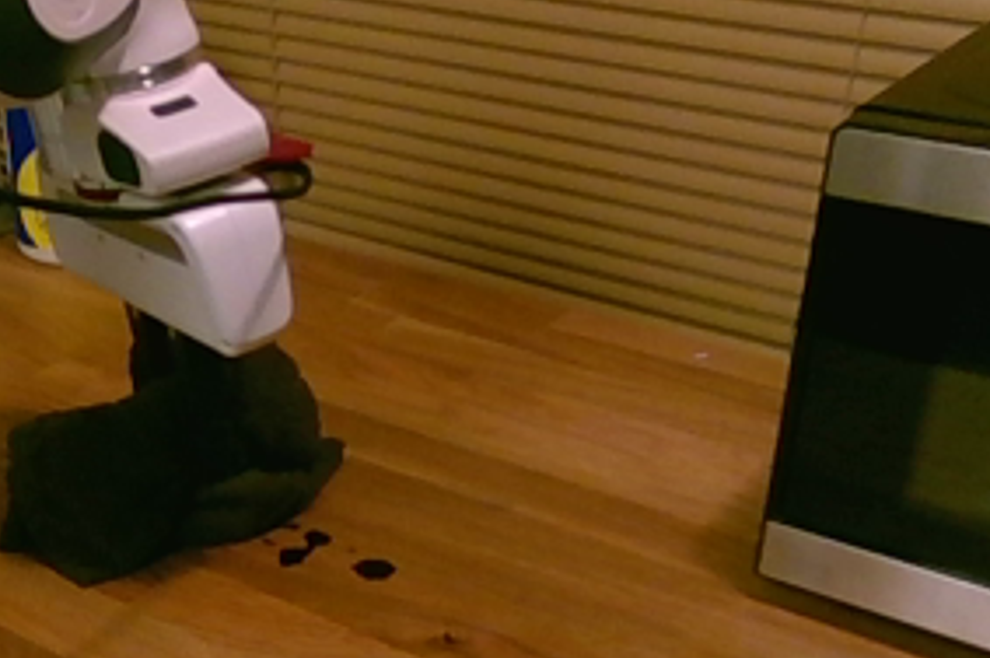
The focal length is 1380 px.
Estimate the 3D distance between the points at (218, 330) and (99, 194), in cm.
9.6
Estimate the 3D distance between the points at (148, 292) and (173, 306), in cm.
2.6
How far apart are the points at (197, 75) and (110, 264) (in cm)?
11.6
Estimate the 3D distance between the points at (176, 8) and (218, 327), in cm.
14.5
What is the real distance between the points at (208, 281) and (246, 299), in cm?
2.0
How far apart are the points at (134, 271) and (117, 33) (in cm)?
14.1
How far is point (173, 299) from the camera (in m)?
0.656
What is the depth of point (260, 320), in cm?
62.4
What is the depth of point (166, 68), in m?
0.618
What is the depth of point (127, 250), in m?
0.680
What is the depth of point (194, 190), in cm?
60.7
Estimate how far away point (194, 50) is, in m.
0.630
